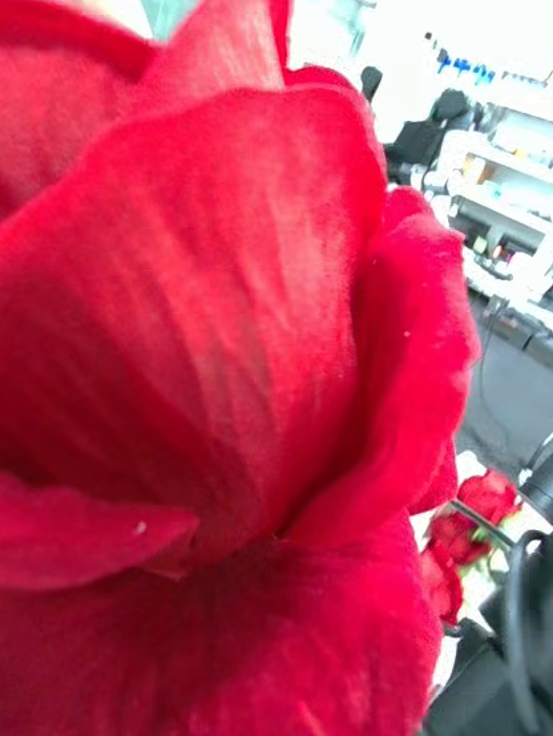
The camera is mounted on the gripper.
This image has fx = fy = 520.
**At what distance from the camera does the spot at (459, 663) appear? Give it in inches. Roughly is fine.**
10 inches.

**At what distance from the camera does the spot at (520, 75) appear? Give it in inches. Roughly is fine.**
187 inches.

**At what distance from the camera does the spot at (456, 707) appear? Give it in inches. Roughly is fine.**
9 inches.

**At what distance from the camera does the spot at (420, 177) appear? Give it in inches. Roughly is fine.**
80 inches.

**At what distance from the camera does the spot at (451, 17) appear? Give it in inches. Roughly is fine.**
184 inches.

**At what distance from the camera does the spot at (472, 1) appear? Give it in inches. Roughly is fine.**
176 inches.

